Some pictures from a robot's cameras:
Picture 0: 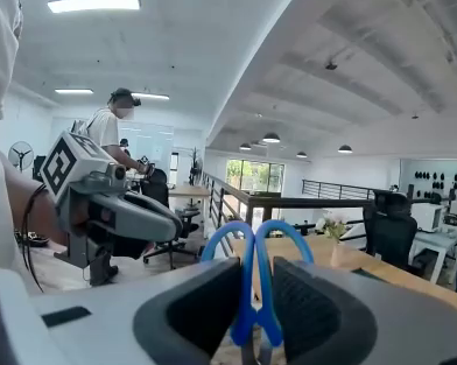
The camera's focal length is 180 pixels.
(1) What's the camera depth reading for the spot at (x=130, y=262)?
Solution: approx. 2.18 m
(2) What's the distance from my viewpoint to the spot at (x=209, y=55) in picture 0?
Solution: approx. 3.40 m
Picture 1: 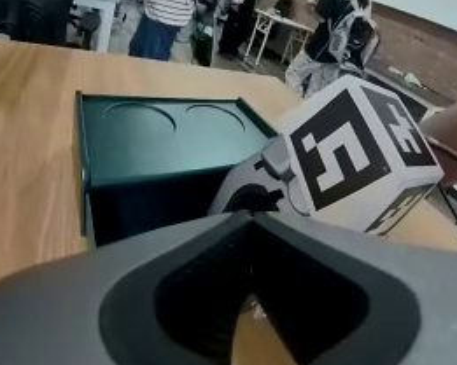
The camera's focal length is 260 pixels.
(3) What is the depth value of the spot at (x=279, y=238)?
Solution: approx. 0.10 m
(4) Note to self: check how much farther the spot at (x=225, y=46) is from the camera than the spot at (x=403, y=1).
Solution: approx. 1.41 m
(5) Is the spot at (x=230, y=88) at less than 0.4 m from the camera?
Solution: no
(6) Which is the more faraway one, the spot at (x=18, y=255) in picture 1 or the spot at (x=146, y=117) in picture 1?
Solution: the spot at (x=146, y=117) in picture 1
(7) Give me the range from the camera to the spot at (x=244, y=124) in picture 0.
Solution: approx. 6.19 m
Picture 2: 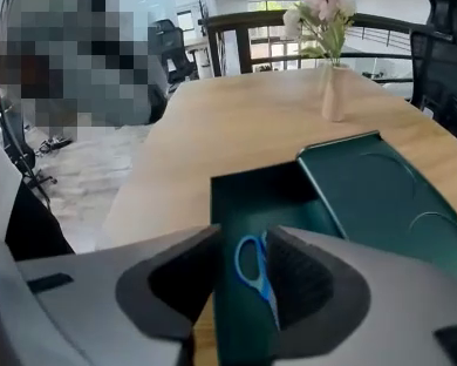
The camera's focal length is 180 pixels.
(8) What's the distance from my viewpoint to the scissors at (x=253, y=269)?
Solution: approx. 0.20 m
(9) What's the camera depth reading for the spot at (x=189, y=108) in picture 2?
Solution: approx. 0.51 m
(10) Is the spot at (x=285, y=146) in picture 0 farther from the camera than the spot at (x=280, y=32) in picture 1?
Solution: yes
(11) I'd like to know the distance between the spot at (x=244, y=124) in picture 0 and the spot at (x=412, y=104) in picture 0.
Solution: approx. 5.61 m
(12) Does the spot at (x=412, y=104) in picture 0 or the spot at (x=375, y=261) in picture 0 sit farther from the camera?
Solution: the spot at (x=412, y=104) in picture 0
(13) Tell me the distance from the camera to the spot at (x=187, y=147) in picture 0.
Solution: approx. 5.46 m
